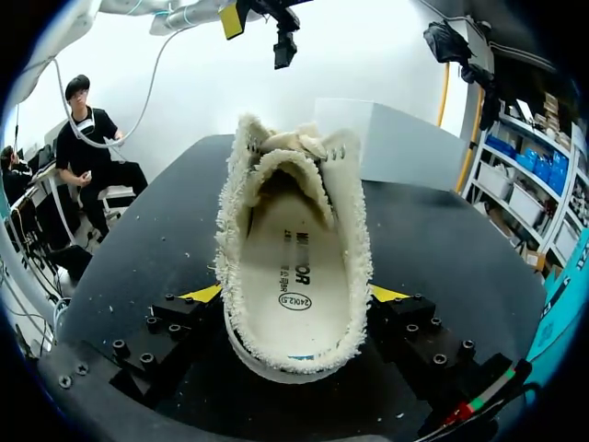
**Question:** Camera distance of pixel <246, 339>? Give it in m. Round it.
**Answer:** 0.06

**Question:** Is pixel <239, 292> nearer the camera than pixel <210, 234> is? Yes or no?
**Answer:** Yes

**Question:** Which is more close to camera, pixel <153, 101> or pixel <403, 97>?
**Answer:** pixel <153, 101>

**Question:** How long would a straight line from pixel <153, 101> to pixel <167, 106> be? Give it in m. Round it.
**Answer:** 0.16

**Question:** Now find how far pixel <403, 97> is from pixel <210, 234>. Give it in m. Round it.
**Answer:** 1.82

